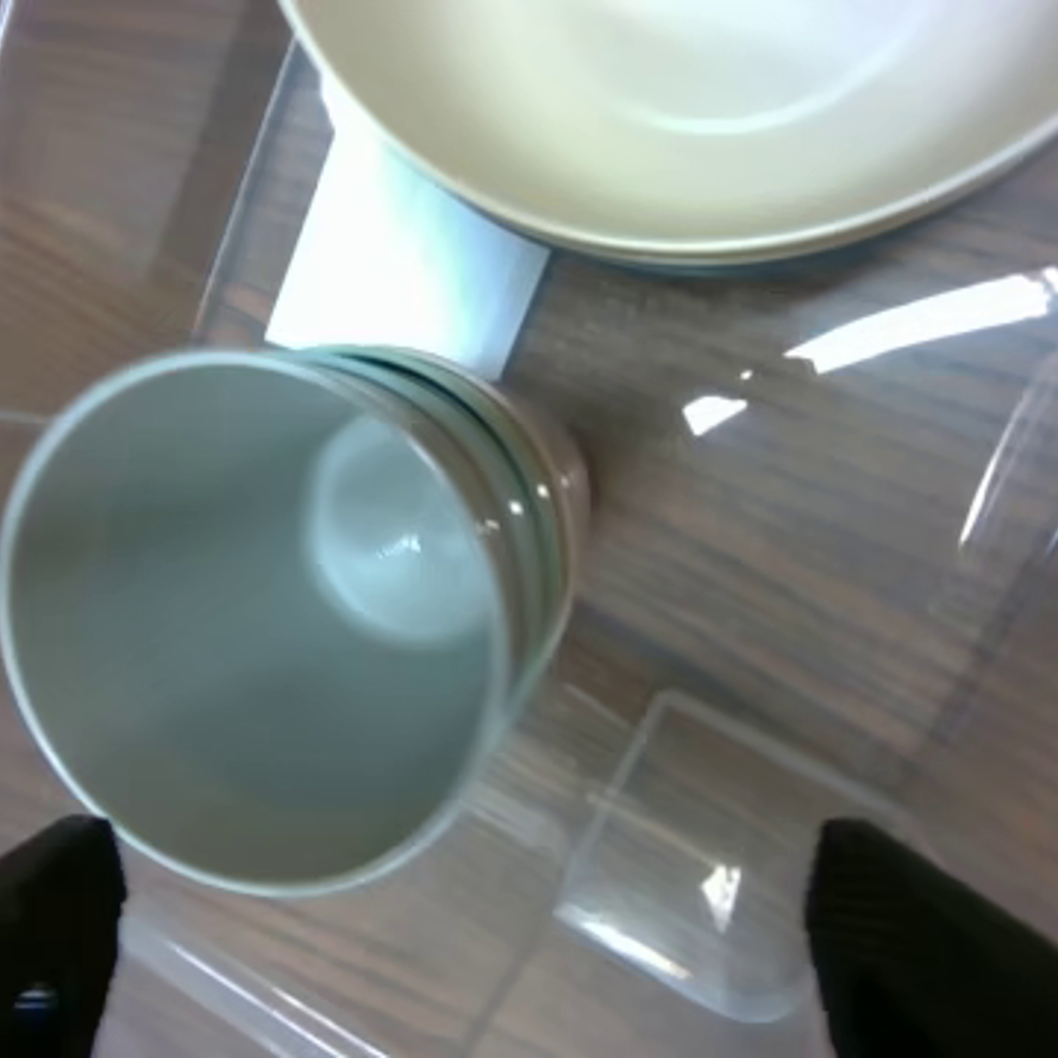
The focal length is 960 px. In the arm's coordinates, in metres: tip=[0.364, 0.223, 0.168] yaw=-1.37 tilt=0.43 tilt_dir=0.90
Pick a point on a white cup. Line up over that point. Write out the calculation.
White cup: pixel (186, 592)
Going straight down, the gripper lands at: (633, 588)
Error right in the image ≈ -0.070 m
Error up in the image ≈ 0.014 m
Image right, in the arm's axes = (cos(yaw), sin(yaw)) = (cos(-1.37), sin(-1.37)) = (0.199, -0.980)
Image up, in the arm's axes = (-sin(yaw), cos(yaw)) = (0.980, 0.199)
Move = error right × image right + error up × image up = -0.070 × (0.199, -0.980) + 0.014 × (0.980, 0.199) = (0.000, 0.071) m
Goal = tip + move = (0.364, 0.223) + (0.000, 0.071) = (0.364, 0.294) m
Length of the move = √(0.000² + 0.071²) = 0.071 m
Lined up to begin with (within 0.02 m)? 0.071 ≥ 0.02, so no
